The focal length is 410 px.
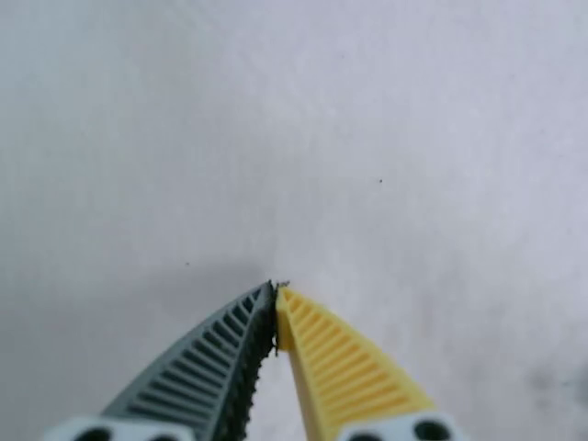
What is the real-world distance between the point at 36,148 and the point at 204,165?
0.056m

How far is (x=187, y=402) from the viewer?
8.2cm

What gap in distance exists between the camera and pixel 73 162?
140 mm

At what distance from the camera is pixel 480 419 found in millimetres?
142

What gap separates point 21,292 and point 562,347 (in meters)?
0.184

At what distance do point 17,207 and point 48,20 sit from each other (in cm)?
6.5

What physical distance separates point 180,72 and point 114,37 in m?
0.026

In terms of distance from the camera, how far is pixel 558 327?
147 millimetres

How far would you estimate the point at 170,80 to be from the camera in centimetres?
14.4

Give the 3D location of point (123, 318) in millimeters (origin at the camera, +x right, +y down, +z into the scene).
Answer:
(-56, 31, 136)

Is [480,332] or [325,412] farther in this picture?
[480,332]

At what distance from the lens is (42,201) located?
138 mm

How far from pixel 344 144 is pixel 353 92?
0.064 feet

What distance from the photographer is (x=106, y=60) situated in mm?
143

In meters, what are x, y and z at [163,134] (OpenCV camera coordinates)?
(-0.045, -0.030, 0.143)

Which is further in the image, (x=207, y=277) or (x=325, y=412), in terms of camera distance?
(x=207, y=277)

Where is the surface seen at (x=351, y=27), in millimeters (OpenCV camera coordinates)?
(20, -71, 151)

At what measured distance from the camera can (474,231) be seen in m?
0.148

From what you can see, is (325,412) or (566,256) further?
(566,256)

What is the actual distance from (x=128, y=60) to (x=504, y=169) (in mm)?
139

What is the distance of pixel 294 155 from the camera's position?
145mm
